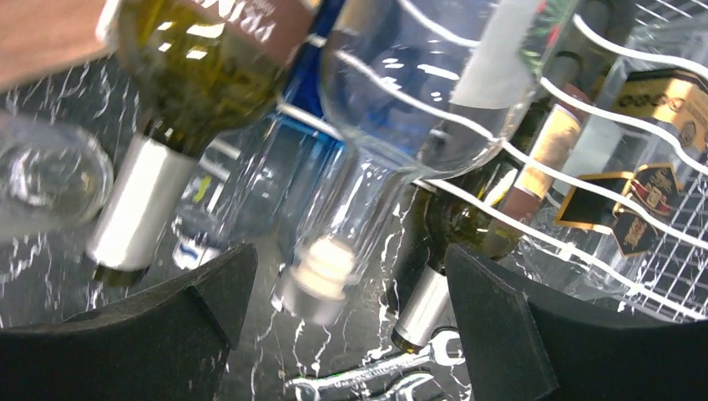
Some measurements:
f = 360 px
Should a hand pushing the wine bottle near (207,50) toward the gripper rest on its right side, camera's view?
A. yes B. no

B

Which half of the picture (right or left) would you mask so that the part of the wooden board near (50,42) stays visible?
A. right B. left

A

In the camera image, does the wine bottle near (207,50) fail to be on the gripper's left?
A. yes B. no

B

